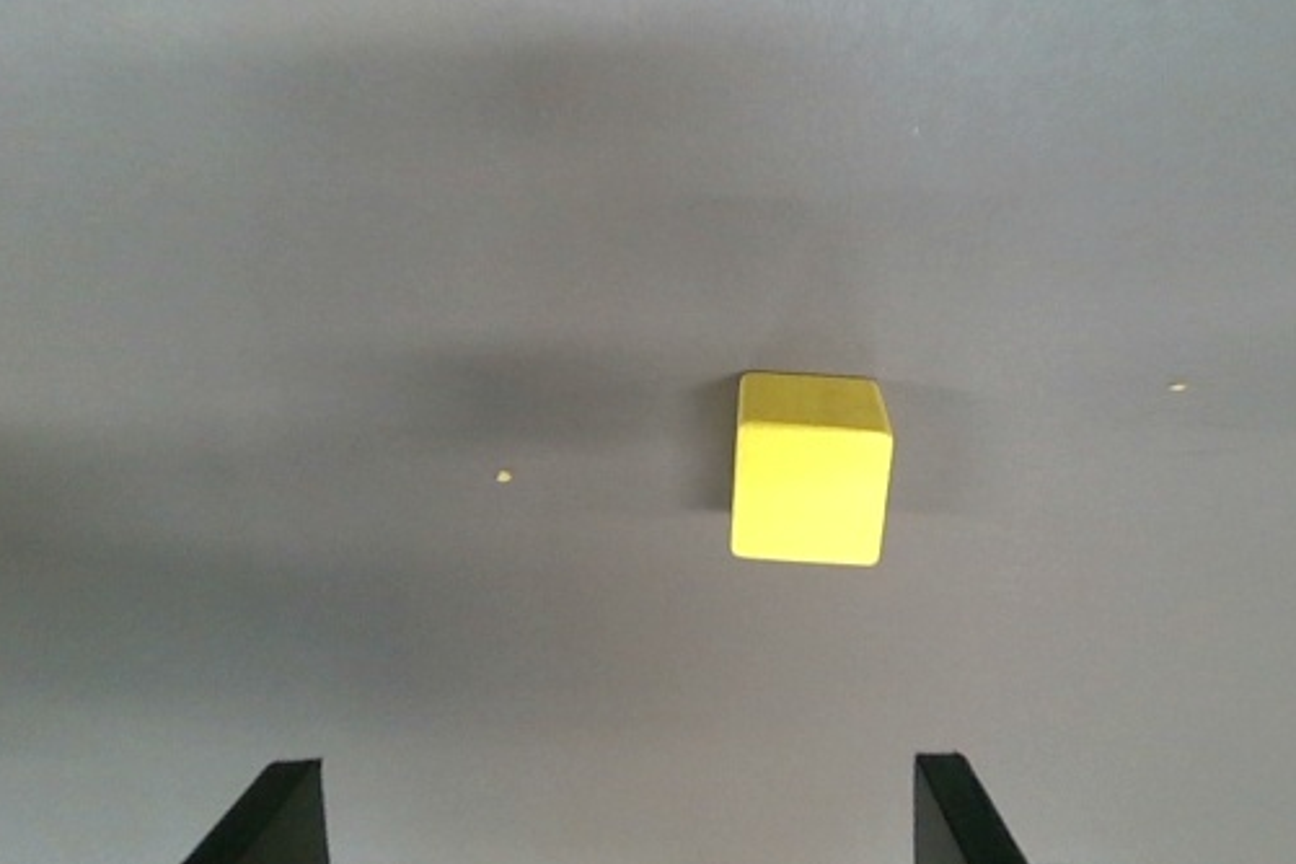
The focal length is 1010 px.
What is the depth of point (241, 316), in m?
0.366
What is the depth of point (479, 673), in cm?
42.1
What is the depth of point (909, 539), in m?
0.380
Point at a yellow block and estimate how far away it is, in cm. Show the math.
Position in the image: (816, 433)
Opposite edges: (807, 559), (818, 376)
Apparent size = sqrt((818 - 807)**2 + (559 - 376)**2) = 183 px
True size ~ 6.3 cm
Depth = focal length * true size / apparent size = 1010 * 6.3 / 183 = 34.8 cm
